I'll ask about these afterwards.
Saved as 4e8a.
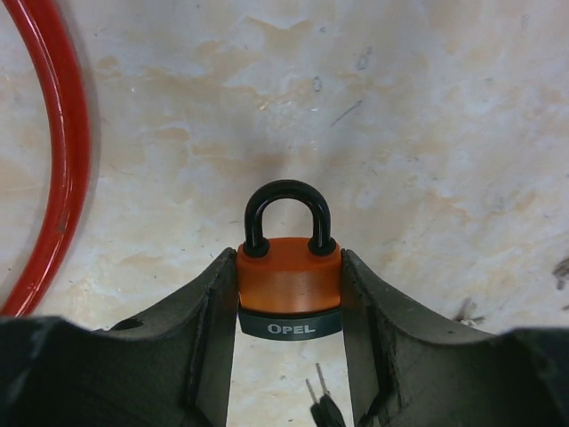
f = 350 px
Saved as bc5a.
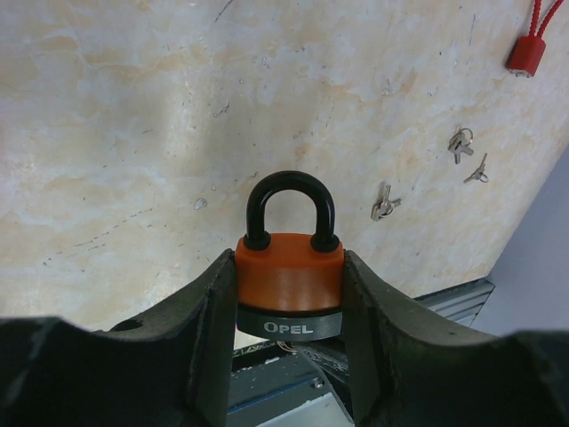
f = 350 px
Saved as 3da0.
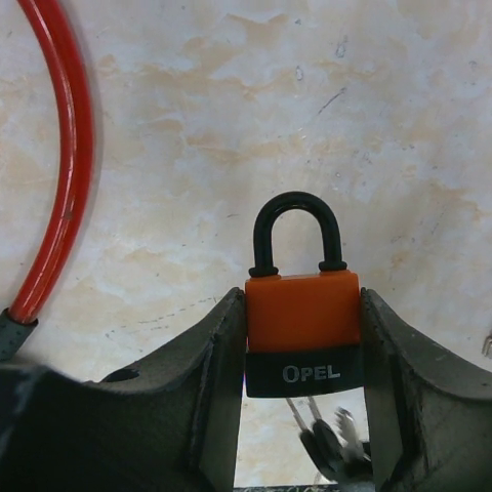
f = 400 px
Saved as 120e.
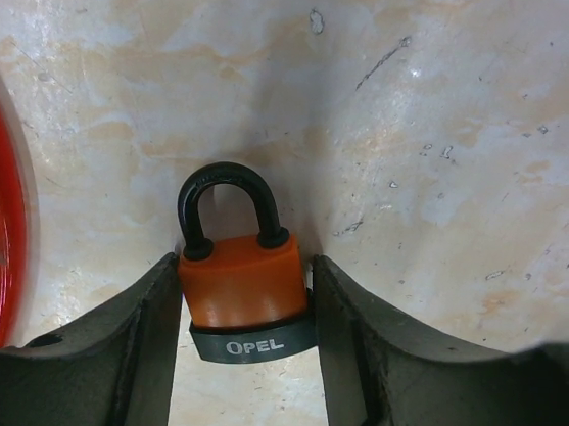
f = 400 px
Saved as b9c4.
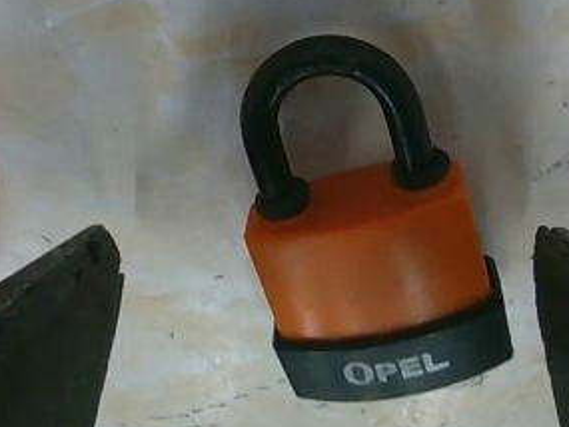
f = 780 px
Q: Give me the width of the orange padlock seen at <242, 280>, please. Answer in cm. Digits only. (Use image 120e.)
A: 4.0
